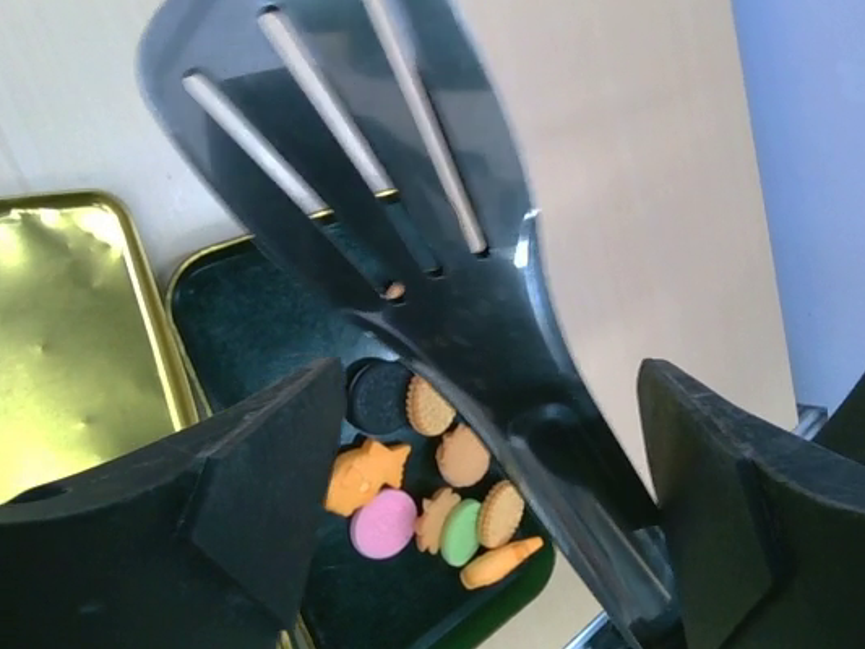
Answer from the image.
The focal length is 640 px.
[request] which way does the slotted metal utensil located at column 398, row 213 need to move to get to the black tray located at column 236, row 310? left or right?
[reply] Left.
[request] The cookies located at column 435, row 518 is fixed in place. Closer to the camera or farther from it: which way does the slotted metal utensil located at column 398, row 213 have to go to reach it?
[reply] Farther.
[request] The cookies located at column 435, row 518 is fixed in place; which horizontal direction should the black tray located at column 236, row 310 be shifted to reach it?
[reply] Right.
[request] Is the black tray located at column 236, row 310 farther from or closer to the camera than the slotted metal utensil located at column 398, row 213? State which.
[reply] Farther.
